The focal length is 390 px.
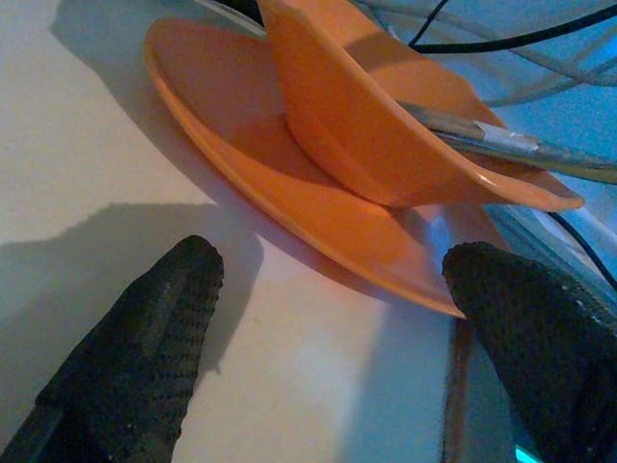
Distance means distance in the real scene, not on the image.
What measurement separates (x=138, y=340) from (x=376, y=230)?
110 mm

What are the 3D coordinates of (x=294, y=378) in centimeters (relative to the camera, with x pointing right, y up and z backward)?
(-0.4, -3.8, -9.9)

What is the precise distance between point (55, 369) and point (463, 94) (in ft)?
0.818

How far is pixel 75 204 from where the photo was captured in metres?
0.098

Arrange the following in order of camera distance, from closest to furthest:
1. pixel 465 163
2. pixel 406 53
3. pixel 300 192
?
pixel 465 163, pixel 300 192, pixel 406 53

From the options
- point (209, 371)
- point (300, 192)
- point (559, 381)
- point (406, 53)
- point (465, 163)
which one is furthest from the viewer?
point (406, 53)

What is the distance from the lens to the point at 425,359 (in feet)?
0.418

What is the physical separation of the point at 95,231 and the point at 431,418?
10.5 centimetres

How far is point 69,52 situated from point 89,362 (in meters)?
0.120

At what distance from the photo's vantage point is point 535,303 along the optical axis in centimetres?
7.2

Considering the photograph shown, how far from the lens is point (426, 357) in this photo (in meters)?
0.128

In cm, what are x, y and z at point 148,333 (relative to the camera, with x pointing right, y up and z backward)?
(-2.7, -1.7, -6.4)

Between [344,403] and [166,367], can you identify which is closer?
[166,367]

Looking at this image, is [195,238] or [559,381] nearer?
[559,381]

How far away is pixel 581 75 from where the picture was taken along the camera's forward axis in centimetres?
32.0

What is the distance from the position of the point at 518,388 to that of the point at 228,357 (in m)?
0.063

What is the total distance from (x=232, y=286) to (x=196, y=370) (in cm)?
2.9

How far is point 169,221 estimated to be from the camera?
0.106 meters

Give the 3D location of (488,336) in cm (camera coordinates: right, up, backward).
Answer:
(3.8, -2.2, -8.2)

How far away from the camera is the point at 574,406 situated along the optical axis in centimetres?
6.2

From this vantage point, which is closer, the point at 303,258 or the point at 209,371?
the point at 209,371

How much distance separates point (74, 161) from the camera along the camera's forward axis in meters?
0.107

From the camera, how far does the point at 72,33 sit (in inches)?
5.46
